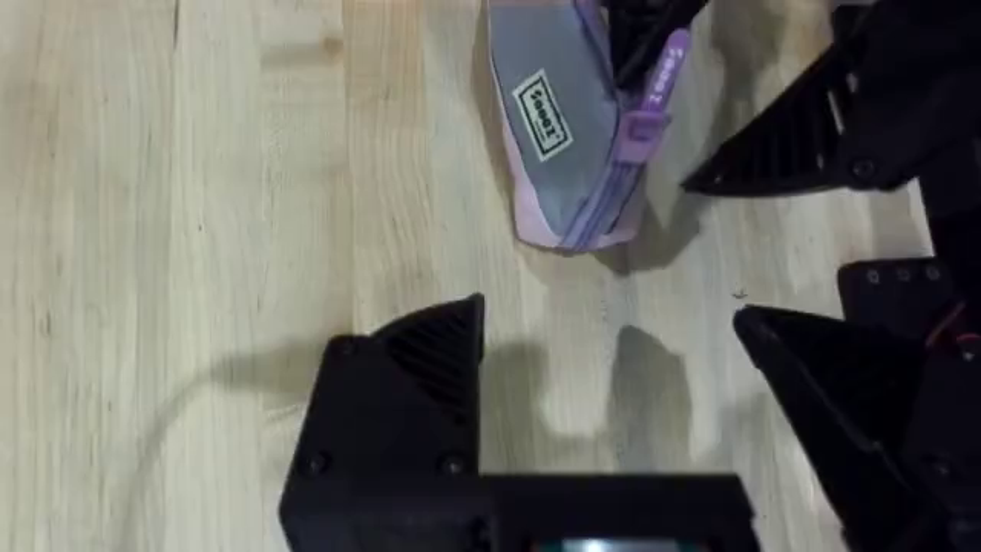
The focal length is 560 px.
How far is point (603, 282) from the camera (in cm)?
32.0
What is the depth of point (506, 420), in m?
0.297
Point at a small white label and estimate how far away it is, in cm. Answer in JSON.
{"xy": [543, 117], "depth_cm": 27.4}
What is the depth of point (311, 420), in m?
0.139
